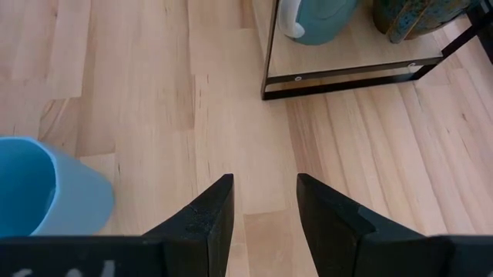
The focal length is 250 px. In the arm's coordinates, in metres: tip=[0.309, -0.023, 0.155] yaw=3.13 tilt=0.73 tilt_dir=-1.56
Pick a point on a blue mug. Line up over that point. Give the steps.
Blue mug: at (57, 200)
Going straight down, the gripper lands at: (257, 214)
Offset right in the image ≈ -0.145 m
Offset up in the image ≈ 0.001 m
Image right, in the arm's axes = (cos(yaw), sin(yaw)) = (cos(3.13), sin(3.13)) = (-1.000, 0.012)
Image up, in the arm's axes = (-sin(yaw), cos(yaw)) = (-0.012, -1.000)
Move = offset right × image right + offset up × image up = -0.145 × (-1.000, 0.012) + 0.001 × (-0.012, -1.000) = (0.145, -0.003) m
Goal = tip + move = (0.309, -0.023) + (0.145, -0.003) = (0.454, -0.026) m
Distance to move = √(0.145² + (-0.003)²) = 0.145 m
Lined up before the move (within 0.02 m)? 0.145 ≥ 0.02, so no
